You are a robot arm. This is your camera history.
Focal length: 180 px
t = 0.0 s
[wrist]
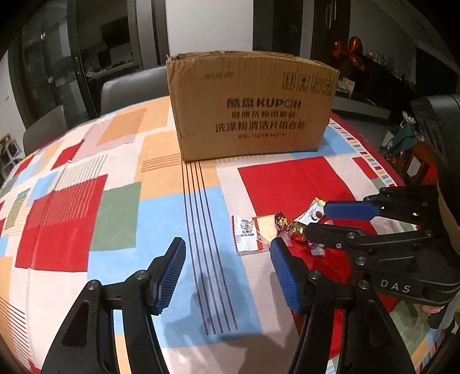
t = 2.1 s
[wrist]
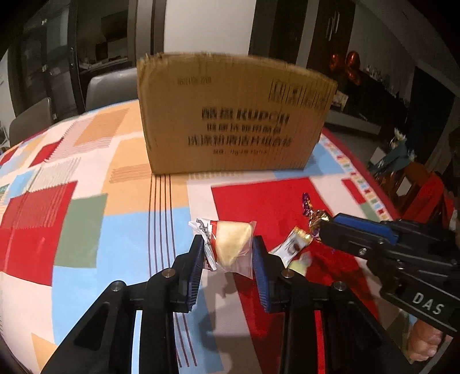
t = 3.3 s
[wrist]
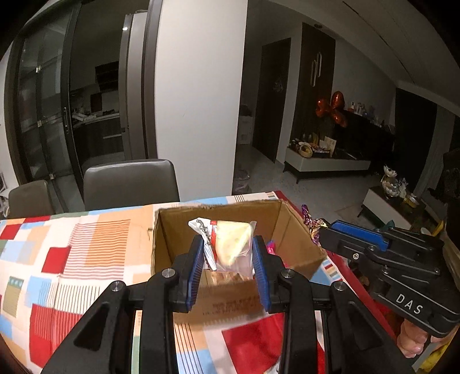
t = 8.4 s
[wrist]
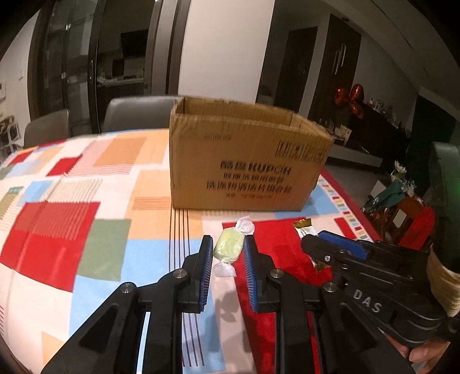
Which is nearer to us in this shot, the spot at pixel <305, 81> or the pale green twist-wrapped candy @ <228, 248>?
pale green twist-wrapped candy @ <228, 248>
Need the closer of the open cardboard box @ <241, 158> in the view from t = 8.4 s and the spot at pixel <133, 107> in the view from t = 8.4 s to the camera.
open cardboard box @ <241, 158> in the view from t = 8.4 s
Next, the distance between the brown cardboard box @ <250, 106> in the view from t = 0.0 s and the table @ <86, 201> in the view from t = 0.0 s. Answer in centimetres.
28.2
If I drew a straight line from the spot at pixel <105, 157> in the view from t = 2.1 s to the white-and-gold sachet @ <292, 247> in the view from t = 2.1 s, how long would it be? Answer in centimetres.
31.8
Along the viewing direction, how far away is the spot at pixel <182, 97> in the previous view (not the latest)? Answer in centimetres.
101.5
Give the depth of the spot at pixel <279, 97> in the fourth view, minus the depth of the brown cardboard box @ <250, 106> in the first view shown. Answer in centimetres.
266.8
